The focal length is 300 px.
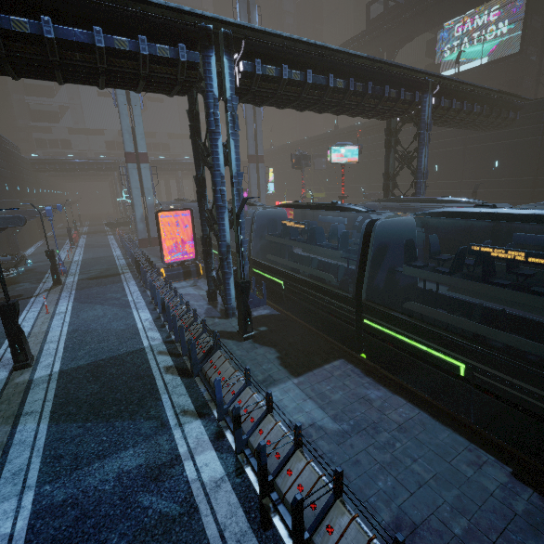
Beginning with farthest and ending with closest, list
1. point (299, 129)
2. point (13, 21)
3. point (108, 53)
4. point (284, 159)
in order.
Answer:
point (299, 129)
point (284, 159)
point (108, 53)
point (13, 21)

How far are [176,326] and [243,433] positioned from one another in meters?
5.99

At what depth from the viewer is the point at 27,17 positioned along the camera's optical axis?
8954 millimetres

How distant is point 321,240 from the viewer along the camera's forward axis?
12282mm

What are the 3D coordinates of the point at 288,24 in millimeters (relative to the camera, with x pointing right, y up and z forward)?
(3845, 57219, 66706)

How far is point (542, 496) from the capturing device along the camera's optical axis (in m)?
5.69

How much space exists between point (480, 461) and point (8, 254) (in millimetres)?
29048

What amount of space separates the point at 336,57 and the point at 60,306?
19.8m

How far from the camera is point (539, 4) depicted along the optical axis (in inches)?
1179

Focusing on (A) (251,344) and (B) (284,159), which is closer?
(A) (251,344)

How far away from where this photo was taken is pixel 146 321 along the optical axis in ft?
47.6

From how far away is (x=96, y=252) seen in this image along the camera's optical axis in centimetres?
3303

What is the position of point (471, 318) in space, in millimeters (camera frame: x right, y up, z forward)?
(5769, -1345, 8466)

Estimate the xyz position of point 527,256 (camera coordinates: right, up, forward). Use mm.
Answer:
(5120, 312, 5780)

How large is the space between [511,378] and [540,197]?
84.7 feet

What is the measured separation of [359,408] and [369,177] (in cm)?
3630

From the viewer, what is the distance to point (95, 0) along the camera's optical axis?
9.25m

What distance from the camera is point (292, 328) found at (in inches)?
512

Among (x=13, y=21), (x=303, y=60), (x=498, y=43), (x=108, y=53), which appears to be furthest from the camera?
(x=498, y=43)

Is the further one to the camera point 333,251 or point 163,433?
point 333,251

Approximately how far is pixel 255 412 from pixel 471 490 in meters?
4.67

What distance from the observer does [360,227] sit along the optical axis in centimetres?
1914

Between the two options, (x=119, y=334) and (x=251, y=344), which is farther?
(x=119, y=334)
